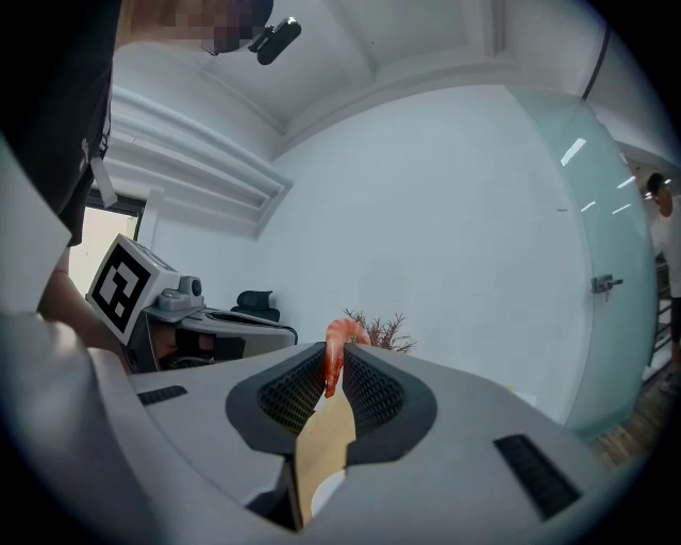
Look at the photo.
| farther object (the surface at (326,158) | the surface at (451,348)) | The surface at (326,158). |
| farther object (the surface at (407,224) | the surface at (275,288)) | The surface at (275,288). |
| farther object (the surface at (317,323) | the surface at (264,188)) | The surface at (264,188). |
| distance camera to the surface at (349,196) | 102.4 cm. |
